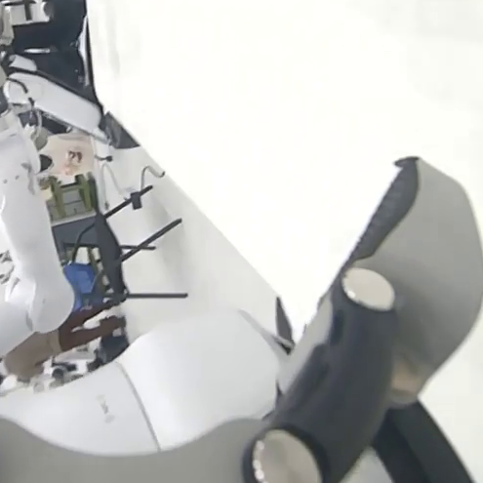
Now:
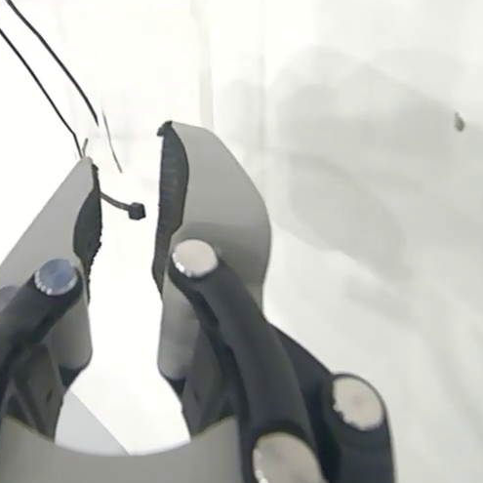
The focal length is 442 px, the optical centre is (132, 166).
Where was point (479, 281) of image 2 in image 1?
out of view
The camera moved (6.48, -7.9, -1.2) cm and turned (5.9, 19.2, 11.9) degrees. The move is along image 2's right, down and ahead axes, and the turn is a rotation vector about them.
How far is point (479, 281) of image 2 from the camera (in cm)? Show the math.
In image 1: out of view, so can't triangulate
Depth by eye ≈ 10.5 cm
